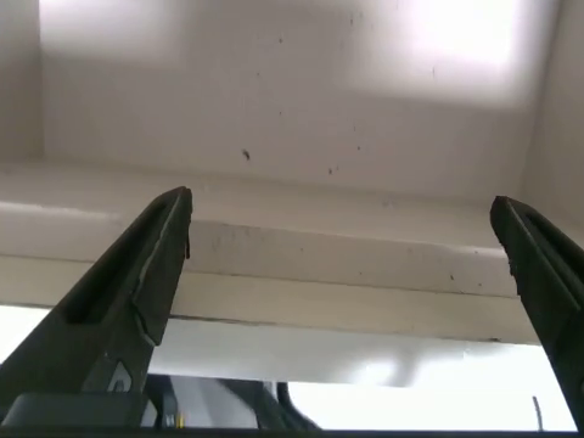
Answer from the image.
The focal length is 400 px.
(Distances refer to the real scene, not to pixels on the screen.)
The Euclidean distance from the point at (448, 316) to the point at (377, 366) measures 0.031 m.
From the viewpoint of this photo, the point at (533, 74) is 0.262 m away.
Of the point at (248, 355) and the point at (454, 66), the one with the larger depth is the point at (454, 66).
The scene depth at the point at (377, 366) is 0.131 m.
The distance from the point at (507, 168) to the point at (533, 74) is 0.065 m.
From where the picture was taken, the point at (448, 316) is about 0.137 m away.
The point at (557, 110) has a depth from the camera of 0.246 m.
